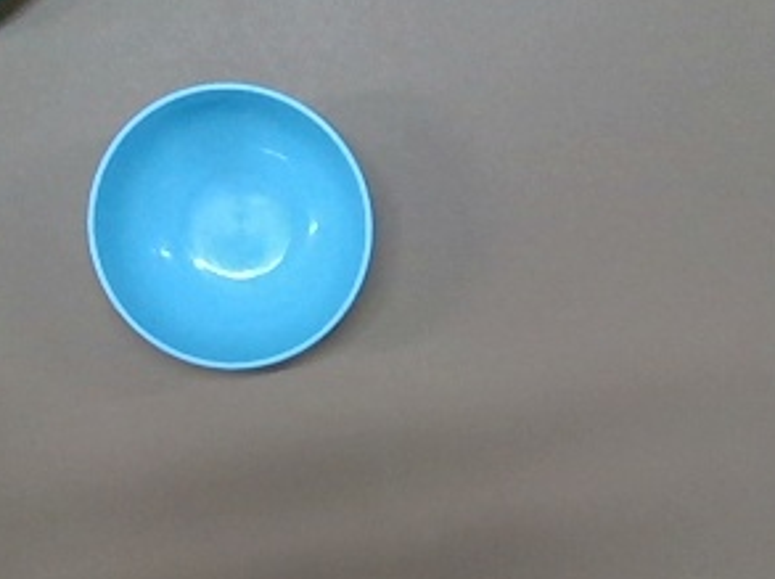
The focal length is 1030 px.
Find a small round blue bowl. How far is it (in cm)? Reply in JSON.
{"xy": [228, 220], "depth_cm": 52.4}
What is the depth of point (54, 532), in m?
0.567
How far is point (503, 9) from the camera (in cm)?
52.3
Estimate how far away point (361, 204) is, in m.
0.496
